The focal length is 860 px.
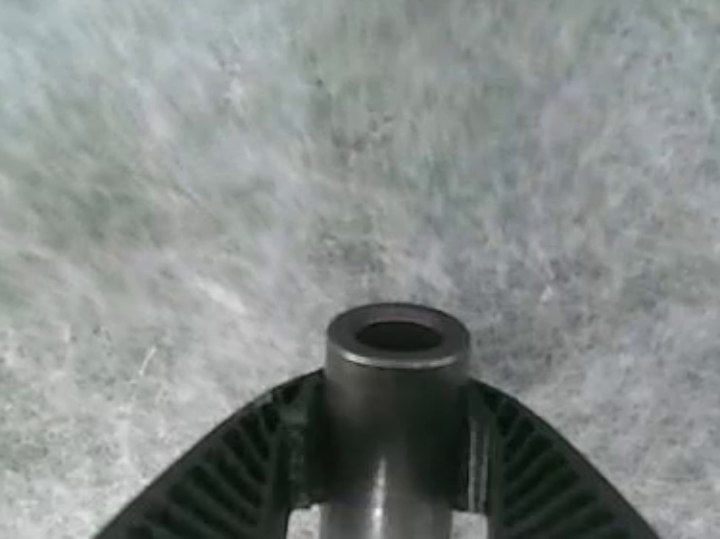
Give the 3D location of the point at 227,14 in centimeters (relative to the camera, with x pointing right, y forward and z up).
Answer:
(-1.8, 12.2, 3.5)

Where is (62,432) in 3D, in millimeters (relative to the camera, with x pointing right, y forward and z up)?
(-48, 147, -27)

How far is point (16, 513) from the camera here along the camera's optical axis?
15.3cm

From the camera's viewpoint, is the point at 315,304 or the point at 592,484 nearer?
the point at 592,484

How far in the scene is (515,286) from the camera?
12.8cm

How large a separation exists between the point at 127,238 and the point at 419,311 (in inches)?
1.81

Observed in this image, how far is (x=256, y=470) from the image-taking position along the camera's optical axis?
108 millimetres

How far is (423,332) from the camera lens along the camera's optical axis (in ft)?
0.386

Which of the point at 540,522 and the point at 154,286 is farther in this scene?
the point at 154,286

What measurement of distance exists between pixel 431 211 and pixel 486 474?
39 mm

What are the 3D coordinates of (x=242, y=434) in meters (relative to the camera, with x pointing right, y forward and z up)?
(-0.015, 0.112, -0.021)

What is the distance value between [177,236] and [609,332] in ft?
0.219

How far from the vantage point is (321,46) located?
122mm

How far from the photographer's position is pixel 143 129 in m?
0.129

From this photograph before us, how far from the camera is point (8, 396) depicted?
0.479 ft

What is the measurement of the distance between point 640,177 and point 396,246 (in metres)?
0.037

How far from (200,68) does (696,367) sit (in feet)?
0.280

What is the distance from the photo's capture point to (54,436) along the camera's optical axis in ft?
0.484

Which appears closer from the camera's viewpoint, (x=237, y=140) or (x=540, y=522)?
(x=540, y=522)

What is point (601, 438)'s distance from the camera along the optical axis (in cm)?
13.4

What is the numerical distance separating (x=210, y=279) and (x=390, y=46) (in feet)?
0.146
